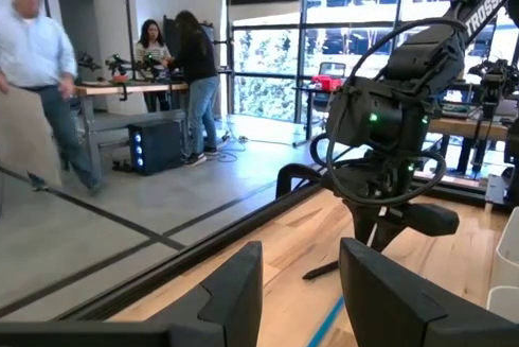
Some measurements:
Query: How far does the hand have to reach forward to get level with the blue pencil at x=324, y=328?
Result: About 181 millimetres
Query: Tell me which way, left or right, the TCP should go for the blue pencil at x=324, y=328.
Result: Right
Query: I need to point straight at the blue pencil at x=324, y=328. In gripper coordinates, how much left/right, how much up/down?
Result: Right: 46 millimetres, down: 187 millimetres
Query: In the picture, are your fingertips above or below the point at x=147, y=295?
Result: Above
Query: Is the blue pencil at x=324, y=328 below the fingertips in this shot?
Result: Yes
